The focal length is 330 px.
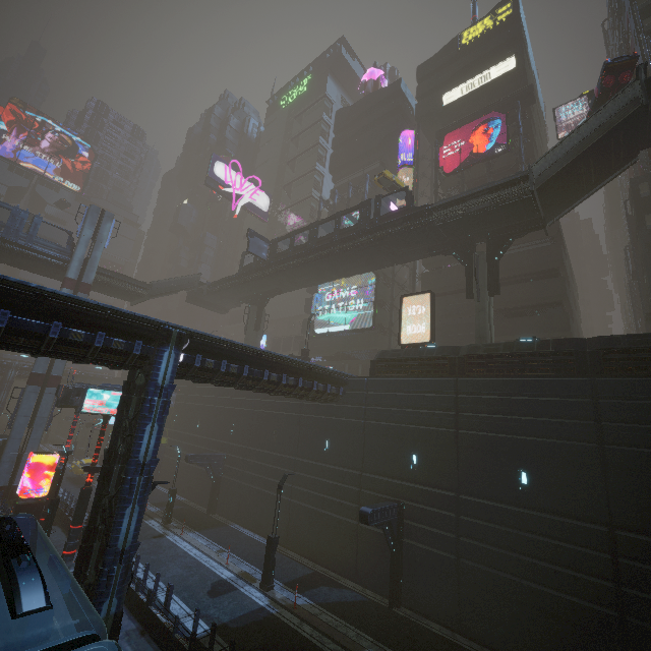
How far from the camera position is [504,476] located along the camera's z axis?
51.9ft

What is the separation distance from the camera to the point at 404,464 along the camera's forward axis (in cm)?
1914

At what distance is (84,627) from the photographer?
1154 centimetres

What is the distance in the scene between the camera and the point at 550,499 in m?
14.5

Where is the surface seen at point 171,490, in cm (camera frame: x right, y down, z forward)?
(-1199, 1286, 2533)

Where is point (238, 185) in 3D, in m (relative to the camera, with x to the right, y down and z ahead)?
(-16.46, -26.47, 61.59)

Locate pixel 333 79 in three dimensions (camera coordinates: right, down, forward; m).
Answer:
(1.59, -51.32, 68.00)

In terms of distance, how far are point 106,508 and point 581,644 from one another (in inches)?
759

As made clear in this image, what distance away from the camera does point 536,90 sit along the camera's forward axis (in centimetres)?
4088

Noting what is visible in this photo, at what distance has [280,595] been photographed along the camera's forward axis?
16766 mm

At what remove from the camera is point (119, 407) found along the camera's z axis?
14.7 m

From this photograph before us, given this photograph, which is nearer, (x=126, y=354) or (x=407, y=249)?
(x=126, y=354)

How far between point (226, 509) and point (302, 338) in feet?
87.1

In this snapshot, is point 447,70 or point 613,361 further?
point 447,70

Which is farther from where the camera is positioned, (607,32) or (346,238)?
(607,32)

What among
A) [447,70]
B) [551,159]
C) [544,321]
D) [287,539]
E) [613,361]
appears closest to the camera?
[613,361]

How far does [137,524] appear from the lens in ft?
41.0

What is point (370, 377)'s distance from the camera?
2255cm

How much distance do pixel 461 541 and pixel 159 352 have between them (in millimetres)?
16849

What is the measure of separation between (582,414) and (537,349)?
3592 mm

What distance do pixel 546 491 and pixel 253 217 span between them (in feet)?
226

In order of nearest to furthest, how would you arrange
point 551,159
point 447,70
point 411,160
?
1. point 551,159
2. point 447,70
3. point 411,160

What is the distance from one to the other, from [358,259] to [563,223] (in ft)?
206
